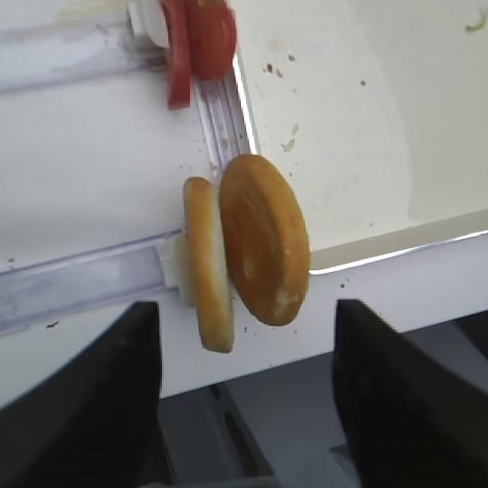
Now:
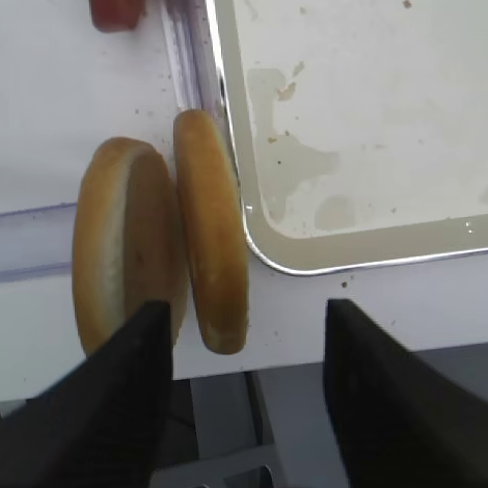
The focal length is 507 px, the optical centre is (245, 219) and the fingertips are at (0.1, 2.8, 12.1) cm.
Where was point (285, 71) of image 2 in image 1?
[286, 131]
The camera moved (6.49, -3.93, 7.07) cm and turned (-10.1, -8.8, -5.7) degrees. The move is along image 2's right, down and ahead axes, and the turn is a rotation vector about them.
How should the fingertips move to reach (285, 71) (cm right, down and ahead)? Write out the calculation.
In image 1: (286, 131)
Lens distortion: small
Without the rotation = (286, 131) rotated by (10.1, 8.8, 5.7) degrees = (384, 40)
Parallax in x = 384 − 285 = 99 px
Pixels from centre = 384 − 245 = 139 px
Depth = (focal length × move right − pixels from centre × move ahead) ÷ parallax = (507 × 6.49 − 139 × 7.07) ÷ 99 = (3290.43 − 982.73) ÷ 99 = 2307.7 ÷ 99 = 23.3 cm
Right of the camera = (x − centre x) × depth ÷ focal length = (285 − 245) × 23.3 ÷ 507 = 1.8 cm
Down from the camera = (y − centre y) × depth ÷ focal length = (71 − 219) × 23.3 ÷ 507 = -6.8 cm
From the fingertips = (right, down, depth) − fingertips = (1.8, -6.8, 23.3) − (0.1, 2.8, 12.1) = (1.7, -9.6, 11.2) cm
If I closed now, would that point be between the fingertips? no
